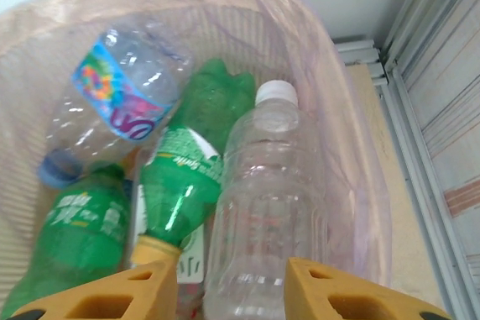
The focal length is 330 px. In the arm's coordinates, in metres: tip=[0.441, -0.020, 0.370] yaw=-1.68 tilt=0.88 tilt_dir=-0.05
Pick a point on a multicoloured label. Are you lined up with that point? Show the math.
Multicoloured label: at (131, 114)
Going straight down, the gripper lands at: (240, 282)
Gap right in the picture: about -0.074 m
Gap up in the picture: about 0.105 m
Picture right, in the arm's axes = (cos(yaw), sin(yaw)) = (cos(-1.68), sin(-1.68)) = (-0.109, -0.994)
Picture up, in the arm's axes = (-sin(yaw), cos(yaw)) = (0.994, -0.109)
Move = gap right * picture right + gap up * picture up = -0.074 * (-0.109, -0.994) + 0.105 * (0.994, -0.109) = (0.112, 0.062) m
Target = tip + move = (0.441, -0.020) + (0.112, 0.062) = (0.553, 0.042) m
Length of the move = sqrt(0.112^2 + 0.062^2) = 0.128 m
Lined up (within 0.02 m)? 0.128 >= 0.02, so no
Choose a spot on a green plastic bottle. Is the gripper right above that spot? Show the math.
Green plastic bottle: at (82, 236)
Going straight down, the gripper lands at: (240, 282)
Gap right in the picture: about -0.114 m
Gap up in the picture: about 0.032 m
Picture right, in the arm's axes = (cos(yaw), sin(yaw)) = (cos(-1.68), sin(-1.68)) = (-0.109, -0.994)
Picture up, in the arm's axes = (-sin(yaw), cos(yaw)) = (0.994, -0.109)
Move = gap right * picture right + gap up * picture up = -0.114 * (-0.109, -0.994) + 0.032 * (0.994, -0.109) = (0.044, 0.110) m
Target = tip + move = (0.441, -0.020) + (0.044, 0.110) = (0.485, 0.090) m
Length of the move = sqrt(0.044^2 + 0.110^2) = 0.118 m
Lined up (within 0.02 m)? 0.118 >= 0.02, so no
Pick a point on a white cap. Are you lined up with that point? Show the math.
White cap: at (274, 89)
Going straight down, the gripper lands at: (240, 282)
Gap right in the picture: about 0.022 m
Gap up in the picture: about 0.129 m
Picture right, in the arm's axes = (cos(yaw), sin(yaw)) = (cos(-1.68), sin(-1.68)) = (-0.109, -0.994)
Picture up, in the arm's axes = (-sin(yaw), cos(yaw)) = (0.994, -0.109)
Move = gap right * picture right + gap up * picture up = 0.022 * (-0.109, -0.994) + 0.129 * (0.994, -0.109) = (0.126, -0.036) m
Target = tip + move = (0.441, -0.020) + (0.126, -0.036) = (0.567, -0.056) m
Length of the move = sqrt(0.126^2 + (-0.036)^2) = 0.131 m
Lined up (within 0.02 m)? 0.131 >= 0.02, so no
